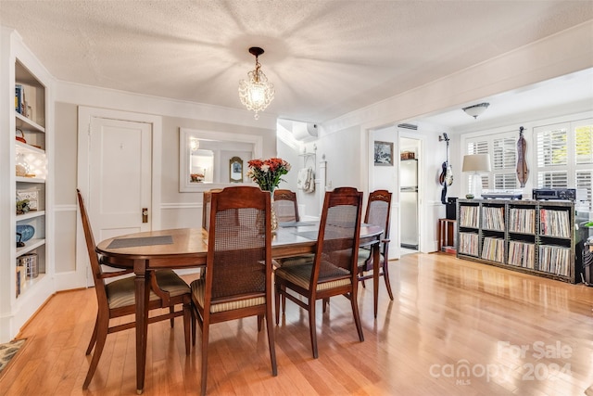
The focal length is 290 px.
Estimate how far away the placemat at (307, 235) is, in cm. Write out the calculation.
Opposite edges: (296, 233), (317, 236)
True size ≈ 17.3 cm
Apparent size = √((317 - 296)² + (236 - 233)²) = 21 px
Distance = focal length × true size / apparent size = 290 × 17.3 / 21 = 238.9 cm
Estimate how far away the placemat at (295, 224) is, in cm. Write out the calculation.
Opposite edges: (278, 224), (317, 224)
True size ≈ 40.9 cm
Apparent size = 317 - 278 = 39 px
Distance = focal length × true size / apparent size = 290 × 40.9 / 39 = 304.1 cm
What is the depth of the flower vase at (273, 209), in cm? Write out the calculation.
Opposite edges: (273, 190), (274, 233)
True size ≈ 37.7 cm
Apparent size = √((274 - 273)² + (233 - 190)²) = 43 px
Distance = focal length × true size / apparent size = 290 × 37.7 / 43 = 254.3 cm
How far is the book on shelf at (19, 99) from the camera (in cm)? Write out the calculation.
Opposite edges: (20, 84), (20, 114)
True size ≈ 27.2 cm
Apparent size = 114 - 84 = 30 px
Distance = focal length × true size / apparent size = 290 × 27.2 / 30 = 262.9 cm
